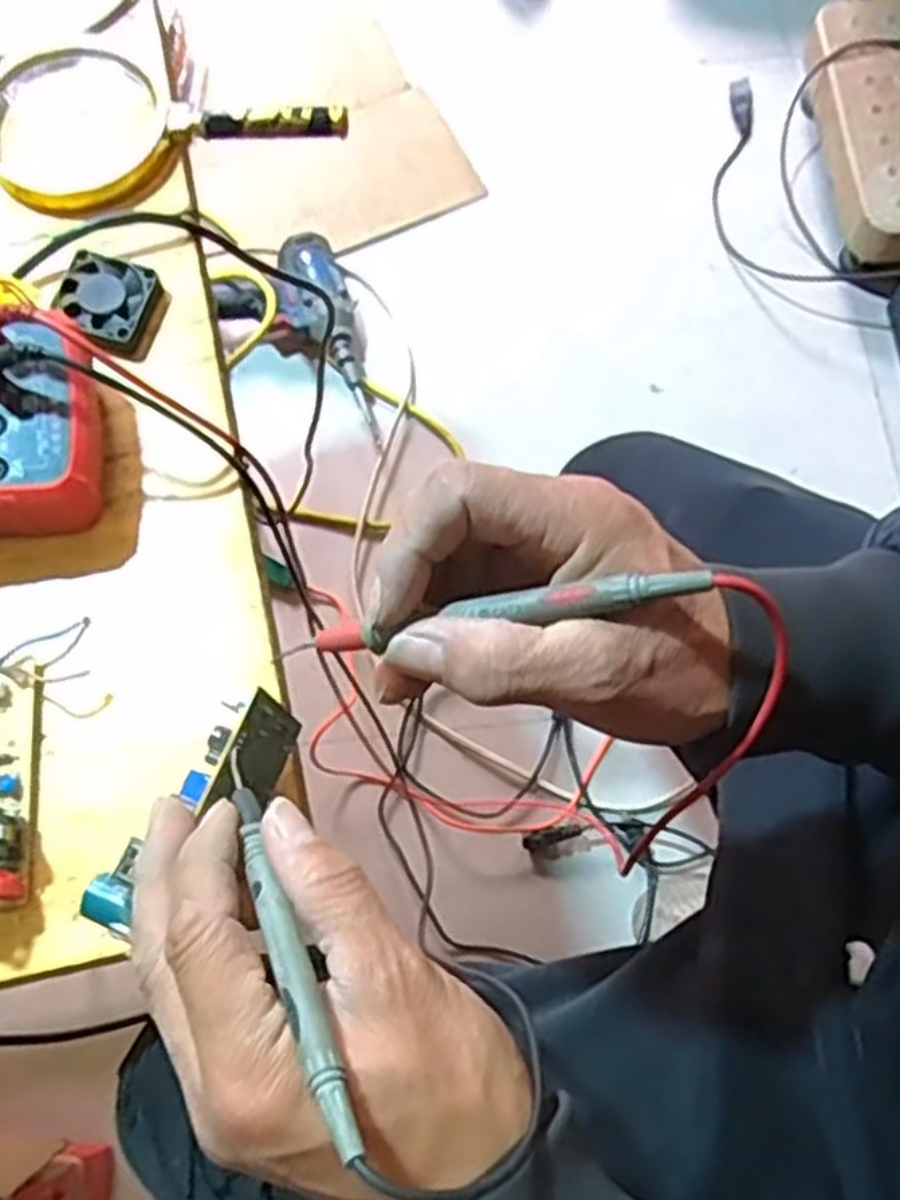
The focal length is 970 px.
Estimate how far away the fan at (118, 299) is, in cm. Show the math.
Opposite edges: (61, 280), (160, 325)
True size ≈ 4.9 cm
Size in the image = √((160 − 61)² + (325 − 280)²) = 109 px
Distance from the camera = focal length × true size ÷ size in the image = 970 × 4.9 ÷ 109 = 43.6 cm
